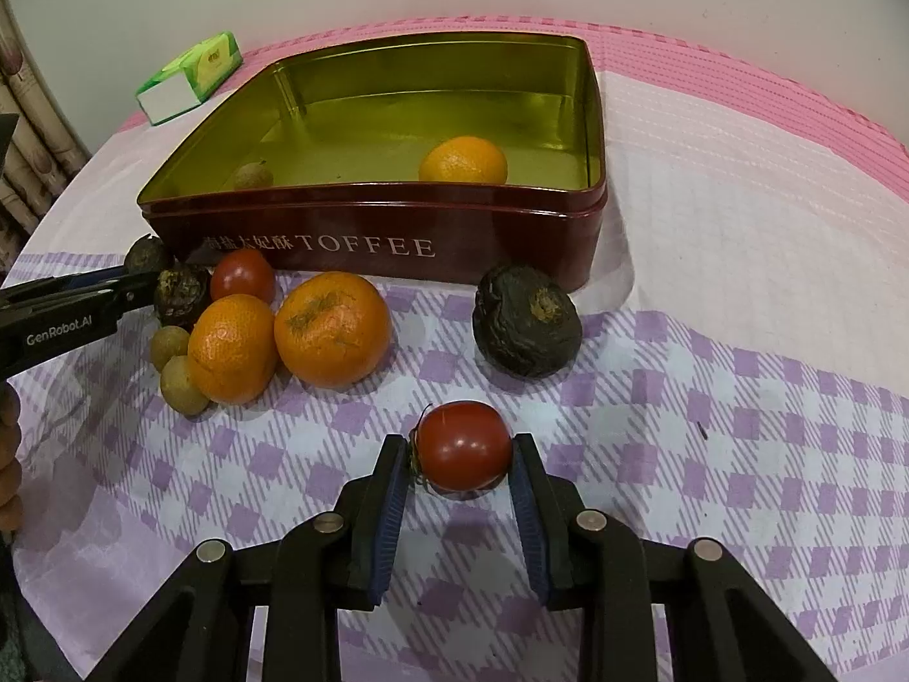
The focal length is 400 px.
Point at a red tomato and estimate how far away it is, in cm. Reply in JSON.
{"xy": [464, 447], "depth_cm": 10.6}
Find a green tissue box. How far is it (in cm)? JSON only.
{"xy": [181, 85], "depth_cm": 31.4}
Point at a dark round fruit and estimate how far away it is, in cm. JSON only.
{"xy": [148, 254], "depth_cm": 17.6}
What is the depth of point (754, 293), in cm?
14.8
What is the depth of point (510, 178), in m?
0.195
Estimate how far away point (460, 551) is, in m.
0.115
